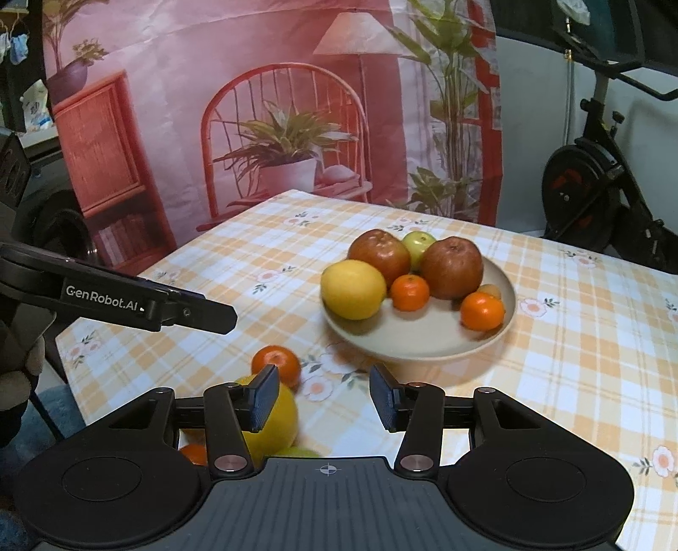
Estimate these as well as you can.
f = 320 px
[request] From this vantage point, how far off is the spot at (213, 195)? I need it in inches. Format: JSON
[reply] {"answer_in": 27.6}
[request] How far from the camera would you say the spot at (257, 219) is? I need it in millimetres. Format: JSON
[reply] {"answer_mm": 585}
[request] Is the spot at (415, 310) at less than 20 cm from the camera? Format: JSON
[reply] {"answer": false}
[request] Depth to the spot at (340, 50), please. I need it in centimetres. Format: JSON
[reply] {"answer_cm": 58.6}
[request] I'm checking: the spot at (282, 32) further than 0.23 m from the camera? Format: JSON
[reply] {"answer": true}
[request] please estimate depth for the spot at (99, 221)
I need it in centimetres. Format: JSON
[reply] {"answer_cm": 60.9}
